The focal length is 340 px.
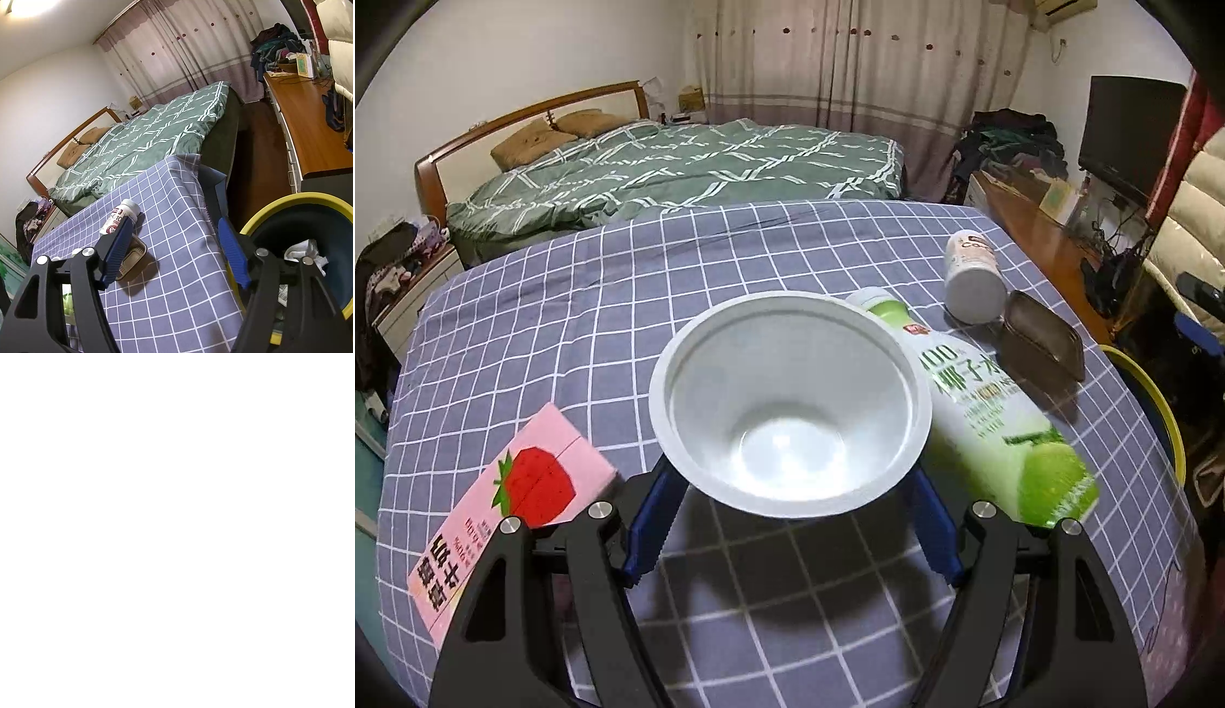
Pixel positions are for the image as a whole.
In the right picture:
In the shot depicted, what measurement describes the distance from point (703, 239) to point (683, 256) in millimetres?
22

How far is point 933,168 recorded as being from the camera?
2.222 meters

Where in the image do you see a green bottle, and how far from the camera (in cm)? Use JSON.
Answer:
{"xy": [997, 413], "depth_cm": 9.7}

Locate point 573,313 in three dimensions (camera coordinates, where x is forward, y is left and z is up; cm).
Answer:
(19.8, 14.9, 3.2)

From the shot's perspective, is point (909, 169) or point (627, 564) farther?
point (909, 169)

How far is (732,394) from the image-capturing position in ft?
0.395

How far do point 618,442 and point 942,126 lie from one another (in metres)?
2.927

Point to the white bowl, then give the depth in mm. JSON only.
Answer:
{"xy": [790, 403], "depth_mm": 131}

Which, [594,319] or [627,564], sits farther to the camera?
[594,319]

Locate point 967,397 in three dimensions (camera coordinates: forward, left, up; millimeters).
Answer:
(103, -63, -13)

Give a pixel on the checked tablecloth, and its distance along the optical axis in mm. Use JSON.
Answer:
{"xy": [573, 304], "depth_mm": 202}

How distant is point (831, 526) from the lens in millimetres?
122

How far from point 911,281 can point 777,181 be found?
30.11 inches

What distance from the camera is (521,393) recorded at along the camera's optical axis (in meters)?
0.152

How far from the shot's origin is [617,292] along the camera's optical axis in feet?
0.700

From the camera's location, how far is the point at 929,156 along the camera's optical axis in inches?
85.39

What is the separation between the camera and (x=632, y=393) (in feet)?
0.525

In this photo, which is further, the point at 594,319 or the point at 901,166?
the point at 901,166

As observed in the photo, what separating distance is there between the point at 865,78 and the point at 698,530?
2.995 metres

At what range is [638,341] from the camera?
7.30 inches
